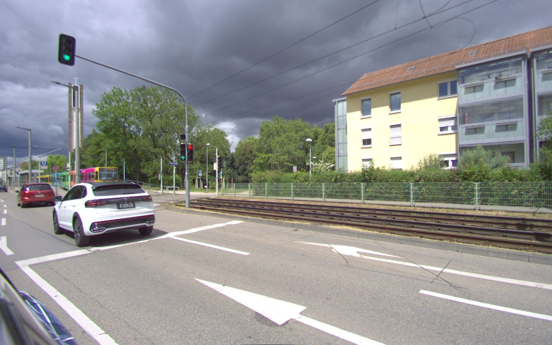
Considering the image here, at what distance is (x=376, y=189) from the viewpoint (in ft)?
55.3

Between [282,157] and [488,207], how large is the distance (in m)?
61.2

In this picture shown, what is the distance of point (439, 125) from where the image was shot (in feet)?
70.8

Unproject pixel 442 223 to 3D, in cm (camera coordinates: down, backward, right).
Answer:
(163, -932, 554)

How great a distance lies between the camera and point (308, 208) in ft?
45.6

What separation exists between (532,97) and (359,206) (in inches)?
543

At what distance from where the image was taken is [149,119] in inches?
2125

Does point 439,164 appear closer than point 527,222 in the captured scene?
No

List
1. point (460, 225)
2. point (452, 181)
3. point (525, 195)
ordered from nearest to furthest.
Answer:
point (460, 225) → point (525, 195) → point (452, 181)

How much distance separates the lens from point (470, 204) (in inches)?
523

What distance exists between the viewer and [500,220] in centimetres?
963

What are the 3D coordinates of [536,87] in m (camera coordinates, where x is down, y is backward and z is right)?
(-4.71, -16.60, 15.33)

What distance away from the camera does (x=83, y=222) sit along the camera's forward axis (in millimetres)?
6684

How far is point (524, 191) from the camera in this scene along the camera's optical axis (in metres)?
10.4

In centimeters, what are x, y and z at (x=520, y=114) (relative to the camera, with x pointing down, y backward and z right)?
(-354, -1840, 1594)

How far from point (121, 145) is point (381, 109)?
40.4 meters

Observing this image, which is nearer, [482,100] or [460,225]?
[460,225]

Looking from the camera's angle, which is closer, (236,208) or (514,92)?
(236,208)

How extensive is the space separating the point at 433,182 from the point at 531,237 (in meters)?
8.02

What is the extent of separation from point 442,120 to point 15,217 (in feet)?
88.1

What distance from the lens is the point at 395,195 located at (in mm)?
16124

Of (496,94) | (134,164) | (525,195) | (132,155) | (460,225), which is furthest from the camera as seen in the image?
(134,164)

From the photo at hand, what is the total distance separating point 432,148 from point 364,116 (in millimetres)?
6379
